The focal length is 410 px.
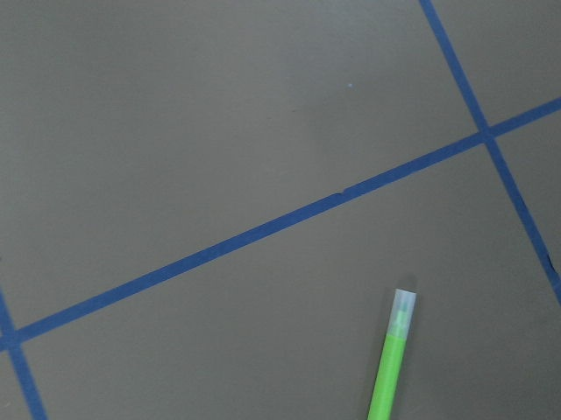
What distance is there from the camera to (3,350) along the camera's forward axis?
298 mm

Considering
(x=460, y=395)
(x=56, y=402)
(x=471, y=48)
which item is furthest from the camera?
(x=471, y=48)

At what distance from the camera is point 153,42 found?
0.329 metres

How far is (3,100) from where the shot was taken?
316mm

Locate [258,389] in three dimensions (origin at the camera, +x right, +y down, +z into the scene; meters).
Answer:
(-0.017, 0.135, 0.309)

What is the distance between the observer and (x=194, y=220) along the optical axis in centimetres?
31.7

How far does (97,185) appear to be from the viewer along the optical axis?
315mm

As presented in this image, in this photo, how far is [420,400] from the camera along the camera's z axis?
1.039 feet

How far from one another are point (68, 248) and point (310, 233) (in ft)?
0.609

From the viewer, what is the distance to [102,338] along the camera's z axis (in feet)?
0.997

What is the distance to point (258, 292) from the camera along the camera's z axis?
12.43 inches

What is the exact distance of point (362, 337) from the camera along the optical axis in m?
0.318

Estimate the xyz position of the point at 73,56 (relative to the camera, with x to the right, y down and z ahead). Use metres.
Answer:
(-0.165, -0.124, 0.323)

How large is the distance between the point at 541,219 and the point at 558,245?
2.6 cm

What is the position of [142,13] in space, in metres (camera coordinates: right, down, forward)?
(-0.112, -0.162, 0.331)

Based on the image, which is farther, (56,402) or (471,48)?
(471,48)

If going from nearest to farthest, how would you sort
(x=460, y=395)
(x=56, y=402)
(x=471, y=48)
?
1. (x=56, y=402)
2. (x=460, y=395)
3. (x=471, y=48)

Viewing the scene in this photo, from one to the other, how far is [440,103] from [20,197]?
1.129ft

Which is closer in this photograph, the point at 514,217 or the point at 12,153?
the point at 12,153

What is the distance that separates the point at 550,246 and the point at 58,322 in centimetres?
39.7

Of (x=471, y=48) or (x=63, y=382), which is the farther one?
(x=471, y=48)

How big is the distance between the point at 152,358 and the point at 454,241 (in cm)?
25.5

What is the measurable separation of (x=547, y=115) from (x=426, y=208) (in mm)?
139
